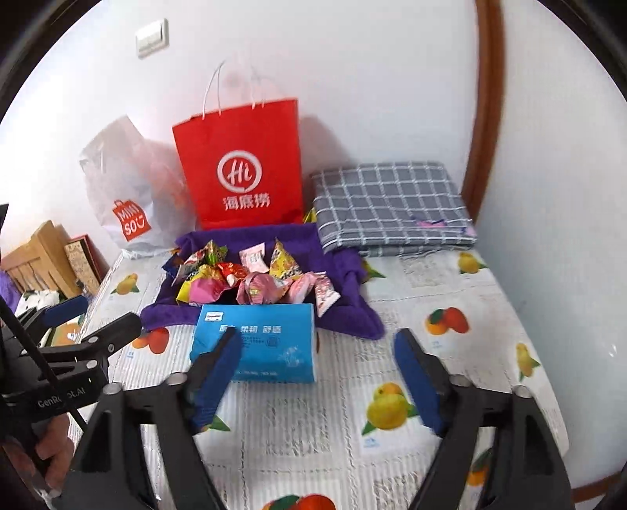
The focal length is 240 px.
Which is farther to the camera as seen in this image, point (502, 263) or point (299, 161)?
point (502, 263)

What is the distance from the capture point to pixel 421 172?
51.6 cm

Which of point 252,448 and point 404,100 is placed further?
point 404,100

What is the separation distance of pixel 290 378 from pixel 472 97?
73.8 cm

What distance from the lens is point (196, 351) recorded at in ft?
0.848

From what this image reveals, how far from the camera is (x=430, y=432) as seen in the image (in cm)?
22.2

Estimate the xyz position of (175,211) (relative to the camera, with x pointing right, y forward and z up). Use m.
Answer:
(-0.306, 0.444, 0.118)

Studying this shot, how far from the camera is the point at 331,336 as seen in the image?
33.8cm

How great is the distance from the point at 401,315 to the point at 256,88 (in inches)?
20.91

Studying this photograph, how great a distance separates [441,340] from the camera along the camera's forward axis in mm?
319

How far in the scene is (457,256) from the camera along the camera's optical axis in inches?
17.77

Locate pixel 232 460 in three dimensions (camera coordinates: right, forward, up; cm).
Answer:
(-10.1, 20.4, -22.9)

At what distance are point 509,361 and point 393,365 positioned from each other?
19.9 centimetres

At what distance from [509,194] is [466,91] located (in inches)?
11.24

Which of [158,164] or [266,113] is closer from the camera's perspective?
[266,113]

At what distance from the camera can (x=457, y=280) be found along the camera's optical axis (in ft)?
1.325

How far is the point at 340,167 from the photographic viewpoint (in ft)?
1.754

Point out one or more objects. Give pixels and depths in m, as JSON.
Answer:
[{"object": "blue tissue pack", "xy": [256, 345], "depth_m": 0.265}, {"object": "red paper bag", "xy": [241, 169], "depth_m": 0.401}, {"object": "folded grey checked cloth", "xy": [392, 204], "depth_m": 0.491}, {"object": "purple cloth", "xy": [352, 317], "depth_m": 0.328}, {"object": "white Miniso bag", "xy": [130, 195], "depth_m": 0.356}]
